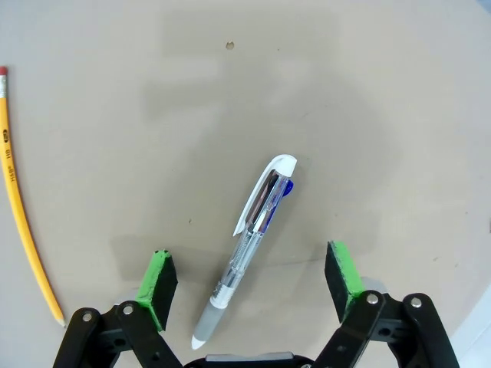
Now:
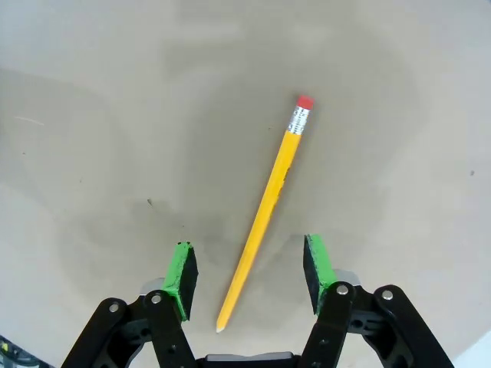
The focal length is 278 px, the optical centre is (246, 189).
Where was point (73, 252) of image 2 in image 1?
out of view
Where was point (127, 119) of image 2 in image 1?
out of view
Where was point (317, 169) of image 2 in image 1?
[27, 122]
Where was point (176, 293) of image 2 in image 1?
on the gripper
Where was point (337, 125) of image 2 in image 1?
[26, 76]
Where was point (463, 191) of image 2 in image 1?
[229, 76]
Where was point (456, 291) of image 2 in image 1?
[363, 245]
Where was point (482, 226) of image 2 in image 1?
[329, 124]
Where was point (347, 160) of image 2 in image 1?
[45, 102]
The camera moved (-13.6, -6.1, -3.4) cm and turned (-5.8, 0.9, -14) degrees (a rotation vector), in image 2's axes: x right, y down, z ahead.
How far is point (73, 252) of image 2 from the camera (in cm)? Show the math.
In image 1: out of view, so can't triangulate
Depth ≈ 16.5 cm
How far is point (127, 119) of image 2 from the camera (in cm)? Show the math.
In image 1: out of view, so can't triangulate
Depth ≈ 12.2 cm
